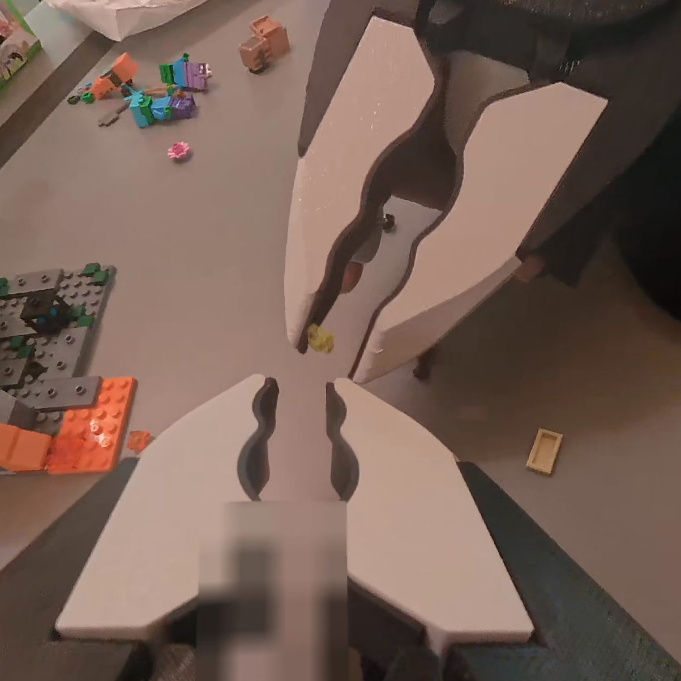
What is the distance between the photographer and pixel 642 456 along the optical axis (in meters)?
0.160

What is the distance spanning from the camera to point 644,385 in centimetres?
17.5

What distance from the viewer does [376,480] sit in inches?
3.39

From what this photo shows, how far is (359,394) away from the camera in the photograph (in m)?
0.115

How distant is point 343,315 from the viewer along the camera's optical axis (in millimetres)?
219

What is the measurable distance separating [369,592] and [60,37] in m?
0.618

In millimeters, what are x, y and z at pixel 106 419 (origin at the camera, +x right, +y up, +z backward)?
(-110, -39, -200)

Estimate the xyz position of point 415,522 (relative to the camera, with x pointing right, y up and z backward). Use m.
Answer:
(0.013, -0.033, -0.077)

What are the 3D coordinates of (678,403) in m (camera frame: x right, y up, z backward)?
(0.118, -0.025, -0.169)

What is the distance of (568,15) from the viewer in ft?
0.425

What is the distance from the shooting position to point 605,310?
198 millimetres

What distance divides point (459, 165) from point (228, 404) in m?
0.088

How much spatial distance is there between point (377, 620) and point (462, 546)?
0.019 meters

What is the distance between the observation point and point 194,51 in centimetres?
41.4

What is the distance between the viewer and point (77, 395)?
8.19 inches
